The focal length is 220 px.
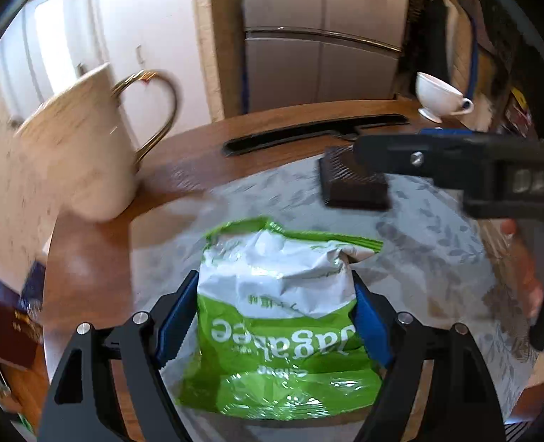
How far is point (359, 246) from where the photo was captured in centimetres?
9.2

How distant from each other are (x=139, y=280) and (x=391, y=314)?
0.14 meters

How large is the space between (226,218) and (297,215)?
1.87 inches

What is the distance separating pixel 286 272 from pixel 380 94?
3.299 ft

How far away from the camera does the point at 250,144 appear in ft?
0.65

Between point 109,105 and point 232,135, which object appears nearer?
point 109,105

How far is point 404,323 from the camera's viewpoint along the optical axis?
0.06 m

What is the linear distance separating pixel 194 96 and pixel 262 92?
1.348ft

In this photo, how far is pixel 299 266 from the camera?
0.08 metres

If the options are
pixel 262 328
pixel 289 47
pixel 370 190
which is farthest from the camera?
pixel 289 47

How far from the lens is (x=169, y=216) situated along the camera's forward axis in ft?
0.48

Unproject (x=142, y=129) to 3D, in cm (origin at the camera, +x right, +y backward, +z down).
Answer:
(-84.4, -114.5, -59.3)

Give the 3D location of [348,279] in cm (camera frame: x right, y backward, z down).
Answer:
(3.3, -8.7, 2.5)

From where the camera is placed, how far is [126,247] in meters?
0.13

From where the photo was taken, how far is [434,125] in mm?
245

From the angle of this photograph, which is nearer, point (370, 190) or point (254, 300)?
point (254, 300)

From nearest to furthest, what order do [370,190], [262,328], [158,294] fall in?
[262,328], [158,294], [370,190]

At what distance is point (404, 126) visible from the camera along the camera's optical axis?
0.758ft

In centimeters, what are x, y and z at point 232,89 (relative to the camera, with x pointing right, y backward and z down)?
(-22.0, -105.2, -74.1)

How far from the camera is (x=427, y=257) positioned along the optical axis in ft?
0.40

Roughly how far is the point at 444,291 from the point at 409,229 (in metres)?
0.05

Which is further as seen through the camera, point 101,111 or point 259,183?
point 259,183

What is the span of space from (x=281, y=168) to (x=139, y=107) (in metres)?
1.33
